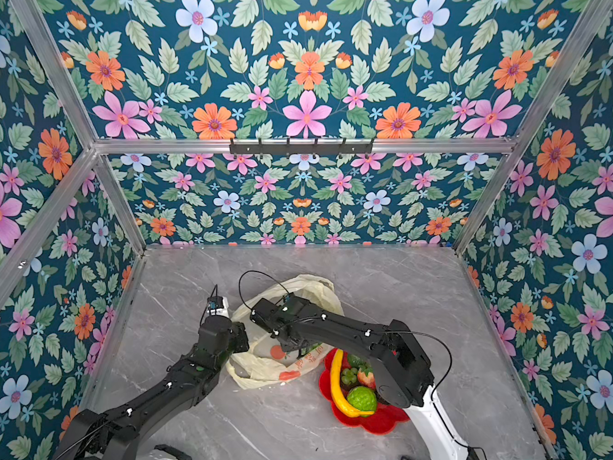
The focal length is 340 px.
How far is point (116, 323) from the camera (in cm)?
107.8
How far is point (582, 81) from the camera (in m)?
0.769
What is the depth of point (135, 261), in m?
1.248
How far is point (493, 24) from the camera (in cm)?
74.5
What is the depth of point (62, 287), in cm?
86.5
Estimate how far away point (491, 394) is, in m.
0.895
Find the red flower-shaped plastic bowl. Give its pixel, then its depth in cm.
(386, 417), 82.7 cm
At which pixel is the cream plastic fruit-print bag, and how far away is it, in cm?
(265, 364), 88.0 cm
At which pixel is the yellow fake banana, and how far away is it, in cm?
(343, 403), 81.9 cm
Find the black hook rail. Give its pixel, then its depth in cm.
(287, 149), 93.9 cm
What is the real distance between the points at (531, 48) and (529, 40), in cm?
2.2
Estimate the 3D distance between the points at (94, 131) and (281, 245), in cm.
67.4
